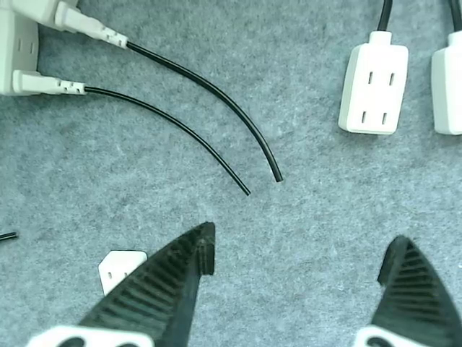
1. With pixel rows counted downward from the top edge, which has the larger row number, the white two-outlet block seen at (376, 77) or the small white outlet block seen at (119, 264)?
The small white outlet block
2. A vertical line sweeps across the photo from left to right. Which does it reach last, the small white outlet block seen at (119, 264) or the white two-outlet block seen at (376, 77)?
The white two-outlet block
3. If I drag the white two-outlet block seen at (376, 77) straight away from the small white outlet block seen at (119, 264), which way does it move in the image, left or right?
Right
